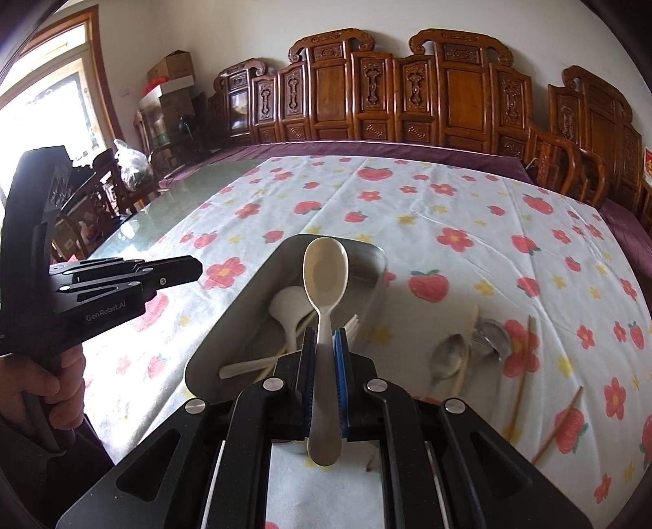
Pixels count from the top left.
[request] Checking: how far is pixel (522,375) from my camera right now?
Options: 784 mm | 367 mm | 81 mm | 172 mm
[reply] 172 mm
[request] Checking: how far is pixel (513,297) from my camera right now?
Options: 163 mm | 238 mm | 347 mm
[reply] 238 mm
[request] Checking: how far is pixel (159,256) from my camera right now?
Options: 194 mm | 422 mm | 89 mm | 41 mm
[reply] 422 mm
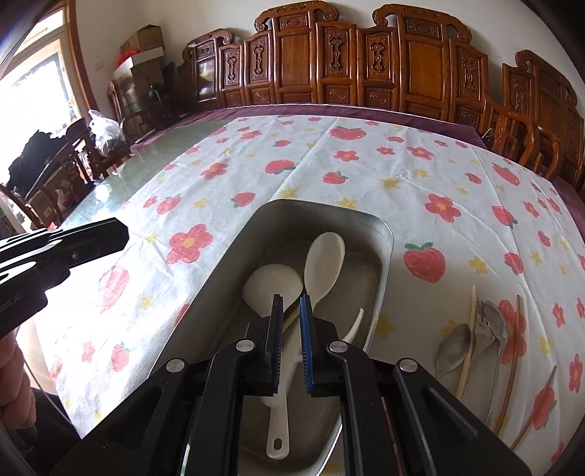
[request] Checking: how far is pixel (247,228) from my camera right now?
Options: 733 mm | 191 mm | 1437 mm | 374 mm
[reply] 191 mm
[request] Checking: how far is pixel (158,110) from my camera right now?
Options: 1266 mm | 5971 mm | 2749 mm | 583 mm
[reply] 1266 mm
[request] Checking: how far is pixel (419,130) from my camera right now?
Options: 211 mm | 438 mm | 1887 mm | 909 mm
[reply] 438 mm
